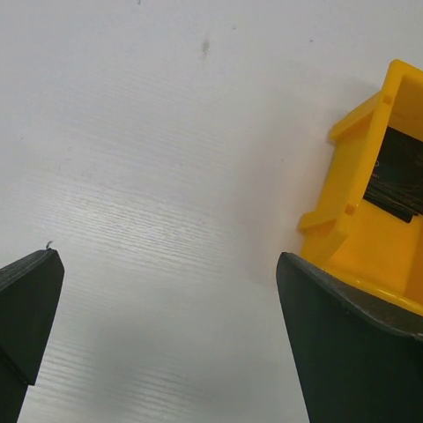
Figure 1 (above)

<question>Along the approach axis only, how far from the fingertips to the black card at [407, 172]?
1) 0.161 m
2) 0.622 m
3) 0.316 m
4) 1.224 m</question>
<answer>1</answer>
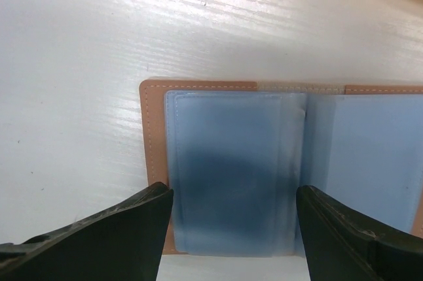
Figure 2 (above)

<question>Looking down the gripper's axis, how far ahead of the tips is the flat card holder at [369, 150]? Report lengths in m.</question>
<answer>0.018 m</answer>
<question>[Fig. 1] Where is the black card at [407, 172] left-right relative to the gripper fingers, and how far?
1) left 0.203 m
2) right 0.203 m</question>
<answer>2</answer>
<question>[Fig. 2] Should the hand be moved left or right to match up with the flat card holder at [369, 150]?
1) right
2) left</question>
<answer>1</answer>
